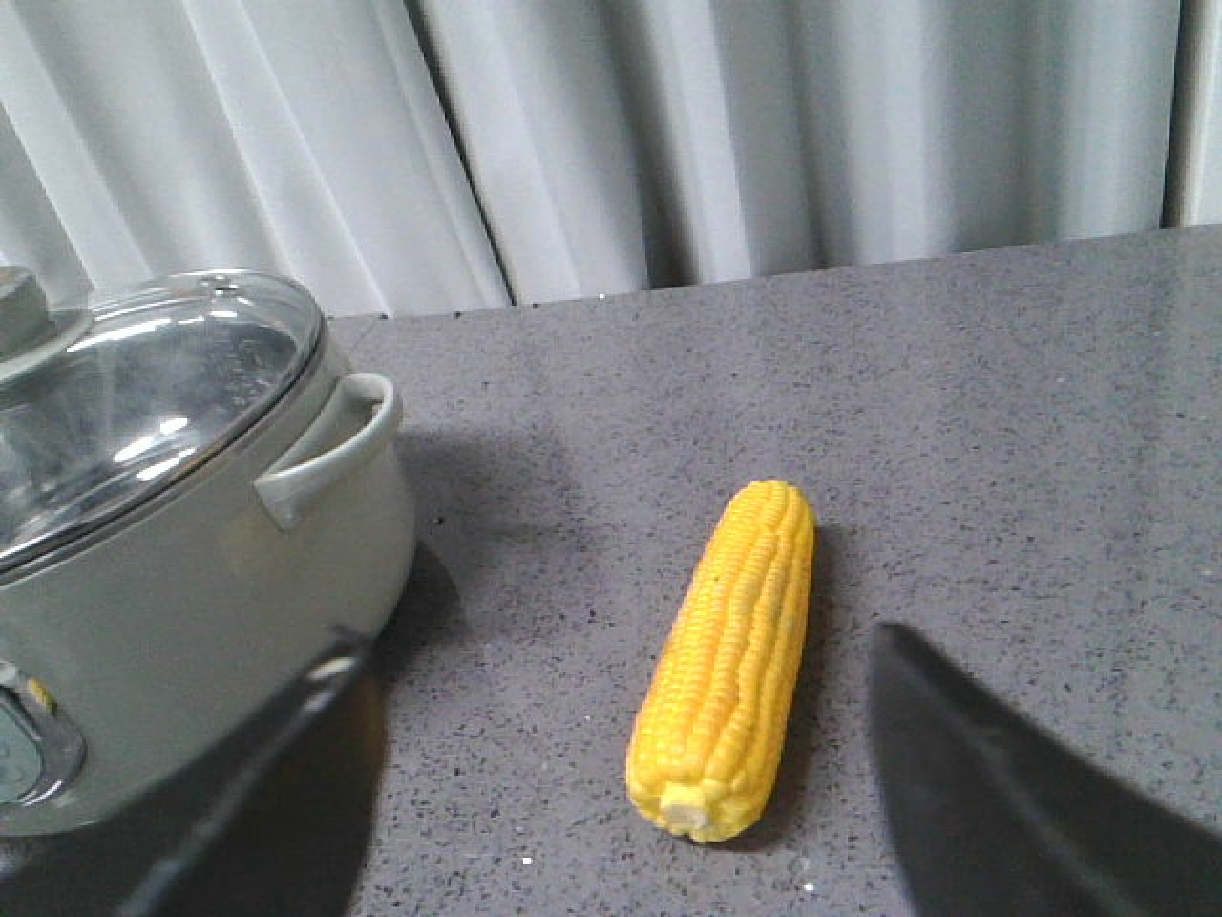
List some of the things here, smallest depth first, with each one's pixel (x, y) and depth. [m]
1. yellow corn cob: [705, 747], 0.294 m
2. gray pot: [199, 490], 0.327 m

